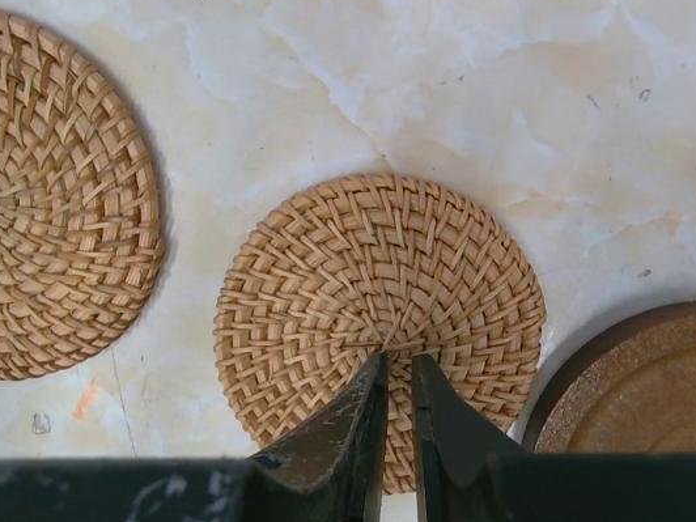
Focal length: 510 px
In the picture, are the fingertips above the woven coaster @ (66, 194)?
No.
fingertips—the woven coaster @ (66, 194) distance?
10.6 cm.
